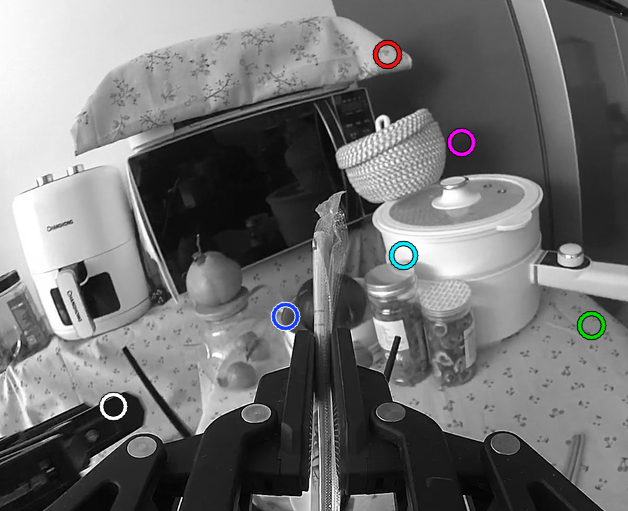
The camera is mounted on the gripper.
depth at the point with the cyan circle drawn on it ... 439 millimeters.
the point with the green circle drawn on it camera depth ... 391 millimeters.
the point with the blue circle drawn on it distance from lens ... 525 millimeters.
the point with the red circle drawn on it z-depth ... 591 millimeters.
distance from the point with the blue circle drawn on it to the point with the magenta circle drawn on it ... 528 millimeters.
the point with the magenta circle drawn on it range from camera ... 720 millimeters.
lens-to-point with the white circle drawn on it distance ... 142 millimeters.
